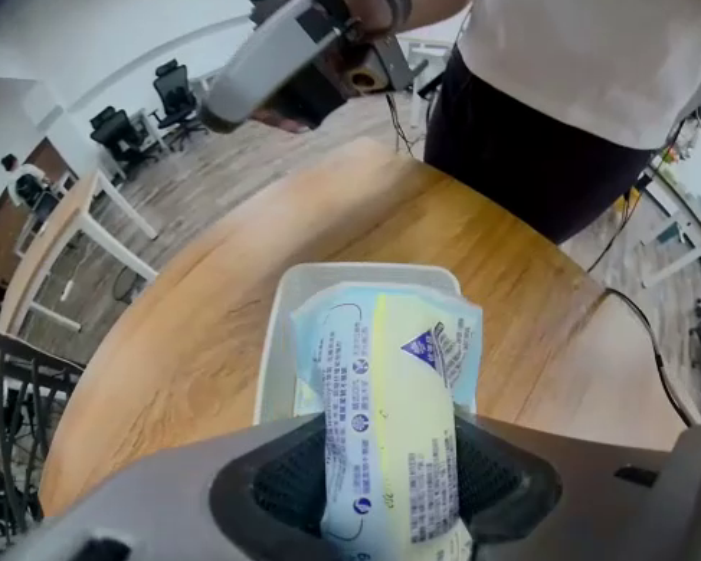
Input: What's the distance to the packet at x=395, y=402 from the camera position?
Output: 65 mm
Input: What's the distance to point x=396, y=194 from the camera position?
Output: 269 mm
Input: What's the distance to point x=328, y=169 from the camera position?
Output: 310 mm
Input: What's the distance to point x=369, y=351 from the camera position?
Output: 76 mm
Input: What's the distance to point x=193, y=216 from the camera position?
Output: 1538 mm
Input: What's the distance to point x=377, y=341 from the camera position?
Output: 76 mm
